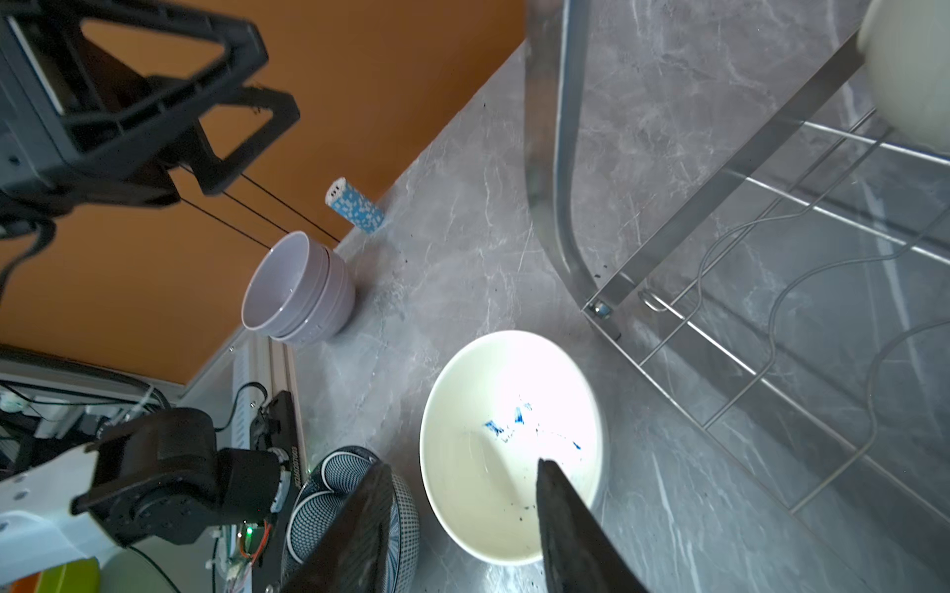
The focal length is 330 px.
Only counting the approach direction, the cream-white bowl at (512,410) is forward of the fingertip plane by 126 millimetres.
From the viewpoint of this photo, the blue patterned cylinder at (351,204) is 433 millimetres away.
Measured left/right from the fingertips, the blue patterned cylinder at (351,204) sits 150 millimetres left.
